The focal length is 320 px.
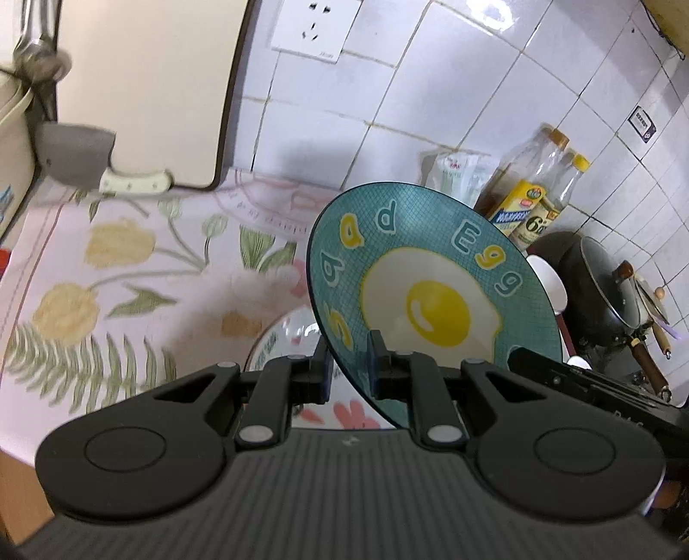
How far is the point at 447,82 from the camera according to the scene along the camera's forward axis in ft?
1.237

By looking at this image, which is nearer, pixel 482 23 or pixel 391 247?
pixel 391 247

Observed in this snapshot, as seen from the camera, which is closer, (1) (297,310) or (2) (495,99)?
(1) (297,310)

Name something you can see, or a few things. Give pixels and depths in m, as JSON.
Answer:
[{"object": "floral cloth", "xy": [129, 276], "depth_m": 0.308}, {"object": "tilted egg plate", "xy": [431, 285], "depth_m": 0.223}]

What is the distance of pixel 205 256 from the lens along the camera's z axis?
36.0 cm

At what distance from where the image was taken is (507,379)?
0.083m

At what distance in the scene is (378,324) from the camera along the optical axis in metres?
0.187

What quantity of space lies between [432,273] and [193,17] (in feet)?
1.201

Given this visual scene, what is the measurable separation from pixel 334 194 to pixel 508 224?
31.8 cm

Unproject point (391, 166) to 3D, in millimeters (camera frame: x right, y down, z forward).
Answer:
(70, -160, 494)

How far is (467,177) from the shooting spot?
1.584 feet

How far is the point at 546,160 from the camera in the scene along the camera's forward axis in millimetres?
442

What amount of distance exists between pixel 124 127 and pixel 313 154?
283mm

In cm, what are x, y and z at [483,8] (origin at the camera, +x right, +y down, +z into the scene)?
(17.3, -32.7, 28.1)

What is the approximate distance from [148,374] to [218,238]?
0.624ft

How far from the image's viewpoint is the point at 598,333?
50.5 centimetres

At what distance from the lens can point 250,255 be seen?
38.4 centimetres

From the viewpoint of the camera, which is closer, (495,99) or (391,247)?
(391,247)
